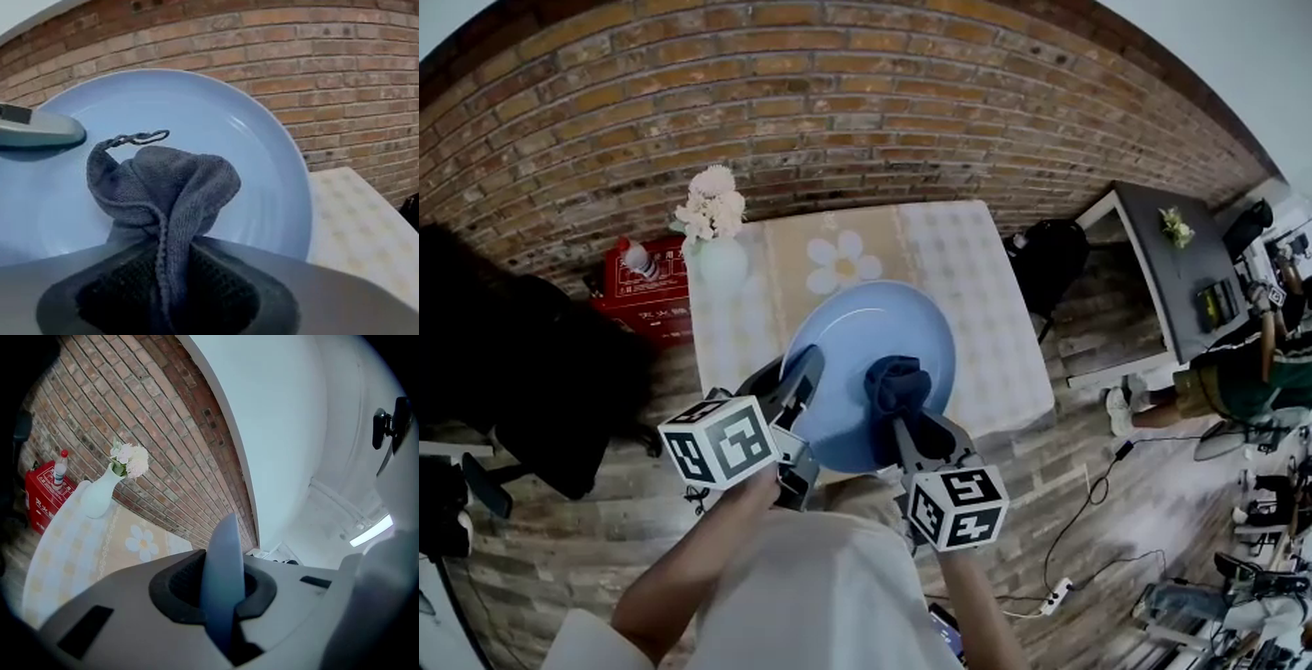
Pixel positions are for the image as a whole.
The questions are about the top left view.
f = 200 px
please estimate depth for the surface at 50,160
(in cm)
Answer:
Approximately 15.1 cm.
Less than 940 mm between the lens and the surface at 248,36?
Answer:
Yep.
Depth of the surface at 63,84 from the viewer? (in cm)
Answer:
Approximately 65.8 cm.
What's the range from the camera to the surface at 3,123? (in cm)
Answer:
Approximately 10.2 cm.
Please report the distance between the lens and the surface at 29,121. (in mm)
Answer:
Approximately 122 mm.
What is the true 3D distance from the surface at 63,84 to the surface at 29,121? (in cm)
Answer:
Approximately 78.2 cm.
